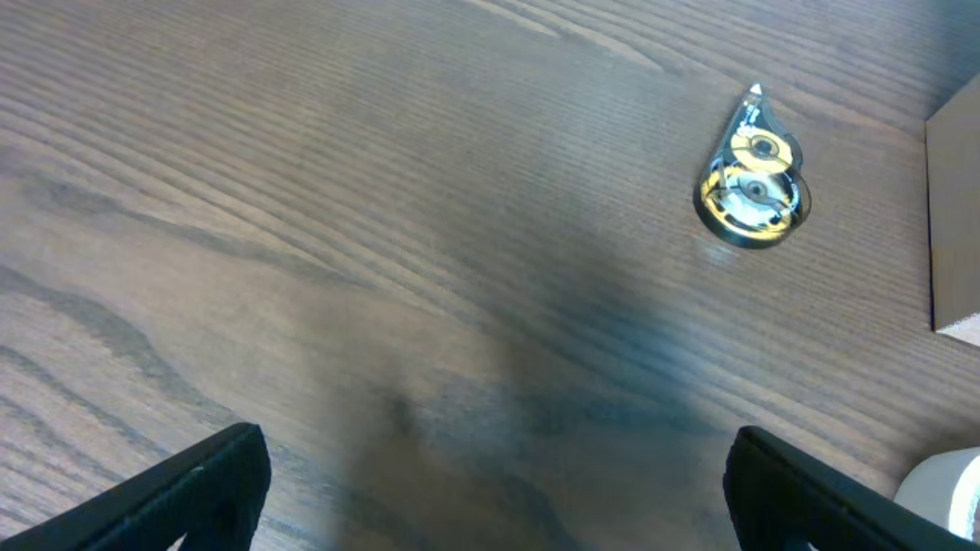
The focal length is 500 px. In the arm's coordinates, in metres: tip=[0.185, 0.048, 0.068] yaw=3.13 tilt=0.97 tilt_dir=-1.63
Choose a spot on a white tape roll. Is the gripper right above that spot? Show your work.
White tape roll: pixel (940, 487)
Going straight down, the gripper lands at: (473, 494)
Gap right in the image ≈ 0.147 m
Gap up in the image ≈ 0.002 m
Image right, in the arm's axes = (cos(yaw), sin(yaw)) = (cos(3.13), sin(3.13)) = (-1.000, 0.012)
Image up, in the arm's axes = (-sin(yaw), cos(yaw)) = (-0.012, -1.000)
Move = gap right × image right + gap up × image up = 0.147 × (-1.000, 0.012) + 0.002 × (-0.012, -1.000) = (-0.147, 0.000) m
Goal = tip + move = (0.185, 0.048) + (-0.147, 0.000) = (0.038, 0.048) m
Distance to move = √((-0.147)² + 0.000²) = 0.147 m
Lined up (within 0.02 m)? 0.147 ≥ 0.02, so no
